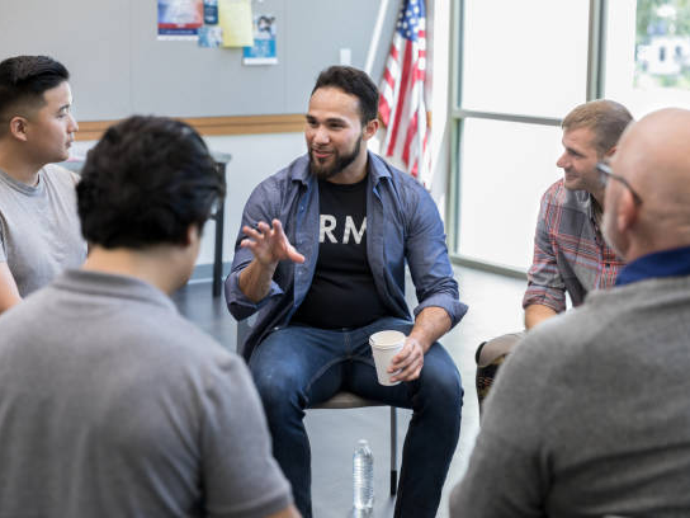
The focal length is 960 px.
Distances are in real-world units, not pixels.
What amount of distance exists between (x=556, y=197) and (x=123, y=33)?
349cm

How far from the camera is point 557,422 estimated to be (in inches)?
48.1

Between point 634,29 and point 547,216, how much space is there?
3.08m

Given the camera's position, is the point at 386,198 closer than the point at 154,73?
Yes

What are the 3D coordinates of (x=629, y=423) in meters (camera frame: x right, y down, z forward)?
(0.36, 0.21, 1.20)

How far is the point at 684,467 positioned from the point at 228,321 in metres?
3.89

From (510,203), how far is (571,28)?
115 cm

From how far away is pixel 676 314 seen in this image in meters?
1.22

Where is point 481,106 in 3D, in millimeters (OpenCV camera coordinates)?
(891, -998, 6279)

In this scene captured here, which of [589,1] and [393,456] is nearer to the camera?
[393,456]

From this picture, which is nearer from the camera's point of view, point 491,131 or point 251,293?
point 251,293

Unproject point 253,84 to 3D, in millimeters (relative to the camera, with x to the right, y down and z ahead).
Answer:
(-564, -1070, 5881)

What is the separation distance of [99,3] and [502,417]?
4648 mm

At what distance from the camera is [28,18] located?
5.15m

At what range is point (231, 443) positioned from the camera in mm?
1154

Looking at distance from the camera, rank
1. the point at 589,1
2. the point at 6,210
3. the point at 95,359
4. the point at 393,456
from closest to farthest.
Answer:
1. the point at 95,359
2. the point at 6,210
3. the point at 393,456
4. the point at 589,1

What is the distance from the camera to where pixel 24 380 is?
115 centimetres

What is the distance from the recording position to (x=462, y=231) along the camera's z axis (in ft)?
21.3

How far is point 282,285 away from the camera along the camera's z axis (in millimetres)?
2754

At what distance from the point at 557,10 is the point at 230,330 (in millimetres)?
2743

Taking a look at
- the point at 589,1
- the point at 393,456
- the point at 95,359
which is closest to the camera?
the point at 95,359

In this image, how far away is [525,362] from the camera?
1.25 meters

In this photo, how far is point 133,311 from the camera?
46.4 inches
